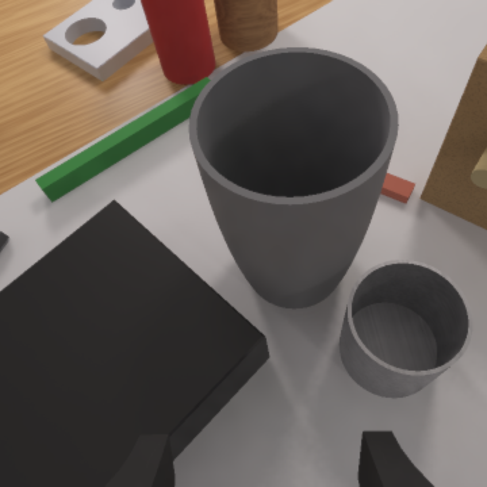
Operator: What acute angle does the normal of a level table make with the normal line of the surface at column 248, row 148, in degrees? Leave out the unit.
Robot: 87
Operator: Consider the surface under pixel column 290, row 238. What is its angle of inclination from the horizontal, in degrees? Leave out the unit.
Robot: 89
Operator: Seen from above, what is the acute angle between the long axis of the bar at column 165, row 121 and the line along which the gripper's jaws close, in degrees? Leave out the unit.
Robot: 37
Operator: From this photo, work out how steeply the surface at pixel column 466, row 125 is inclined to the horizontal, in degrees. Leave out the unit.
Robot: 90
